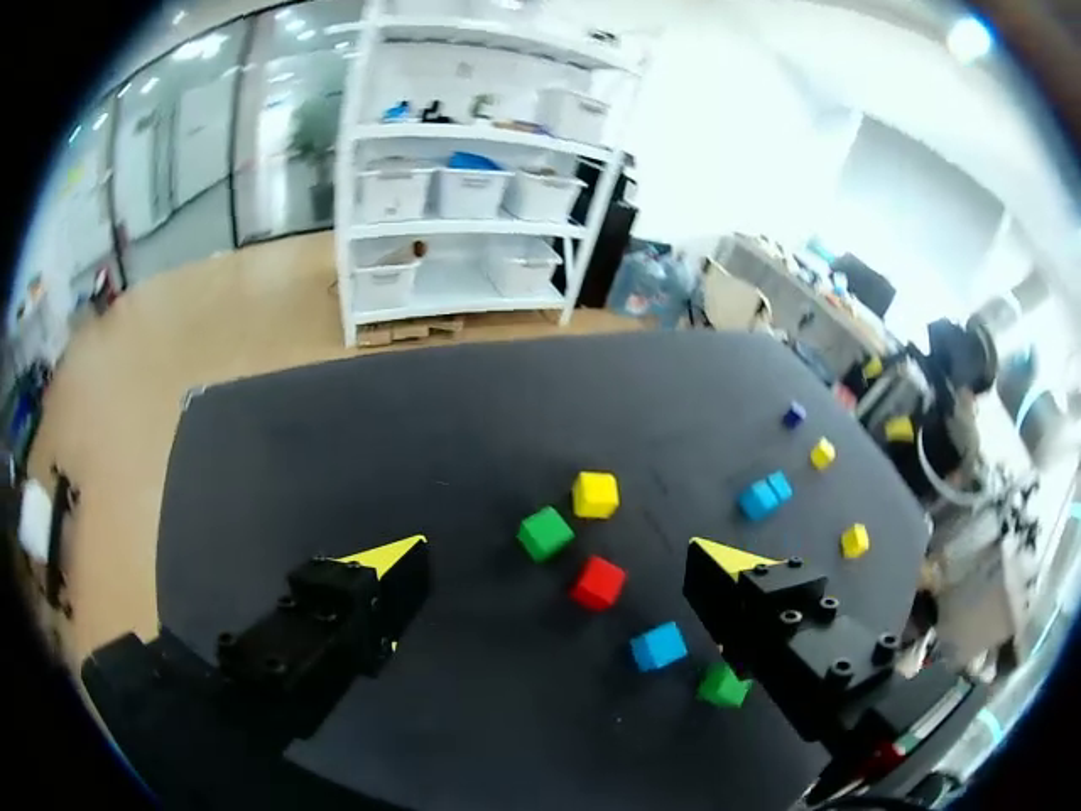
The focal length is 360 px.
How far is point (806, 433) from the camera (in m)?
0.516
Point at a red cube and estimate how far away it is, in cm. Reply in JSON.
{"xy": [598, 587], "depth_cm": 24.4}
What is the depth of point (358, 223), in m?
1.081
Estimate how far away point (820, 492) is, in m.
0.417
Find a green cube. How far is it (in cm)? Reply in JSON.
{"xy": [546, 533], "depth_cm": 26.6}
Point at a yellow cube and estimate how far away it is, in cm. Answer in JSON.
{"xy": [595, 490], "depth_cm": 30.6}
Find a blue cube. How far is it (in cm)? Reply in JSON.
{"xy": [662, 646], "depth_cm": 21.7}
